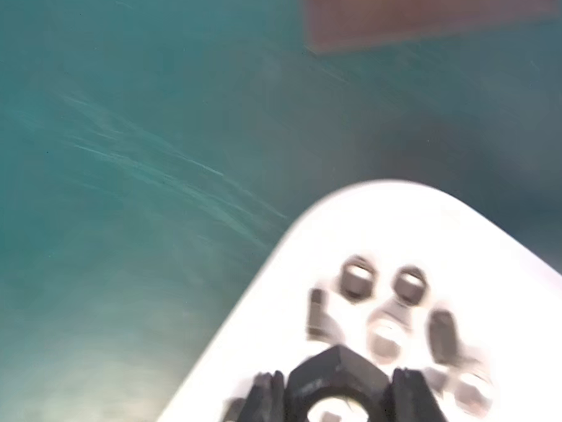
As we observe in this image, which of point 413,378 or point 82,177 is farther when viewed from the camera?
point 82,177

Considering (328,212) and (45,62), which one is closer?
(328,212)

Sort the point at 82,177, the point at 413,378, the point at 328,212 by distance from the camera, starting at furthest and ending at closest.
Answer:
the point at 82,177, the point at 328,212, the point at 413,378

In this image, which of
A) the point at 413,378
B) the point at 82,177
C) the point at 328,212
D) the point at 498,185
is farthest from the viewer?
the point at 82,177

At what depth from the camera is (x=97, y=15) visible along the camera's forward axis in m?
0.245

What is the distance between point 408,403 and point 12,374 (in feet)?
0.735

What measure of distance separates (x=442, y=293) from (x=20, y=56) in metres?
0.265

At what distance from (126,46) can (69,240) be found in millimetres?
105

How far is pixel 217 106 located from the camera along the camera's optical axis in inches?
9.23

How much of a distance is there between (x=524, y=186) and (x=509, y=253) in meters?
0.073

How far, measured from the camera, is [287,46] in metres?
0.233

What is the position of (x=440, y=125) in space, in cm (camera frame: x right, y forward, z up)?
(9.0, 22.2, 4.5)

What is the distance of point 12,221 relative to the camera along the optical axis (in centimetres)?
24.0

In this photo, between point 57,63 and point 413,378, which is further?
point 57,63

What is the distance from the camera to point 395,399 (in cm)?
8.5

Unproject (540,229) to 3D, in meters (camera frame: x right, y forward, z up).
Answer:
(0.140, 0.213, -0.009)

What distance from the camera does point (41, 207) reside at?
23.9cm

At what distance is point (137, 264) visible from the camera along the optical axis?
0.231 m

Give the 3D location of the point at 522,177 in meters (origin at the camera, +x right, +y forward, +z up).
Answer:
(0.132, 0.216, 0.017)

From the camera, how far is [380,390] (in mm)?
88

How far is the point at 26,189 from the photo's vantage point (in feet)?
0.788

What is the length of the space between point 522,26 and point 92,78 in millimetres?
248

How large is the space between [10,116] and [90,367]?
0.136m
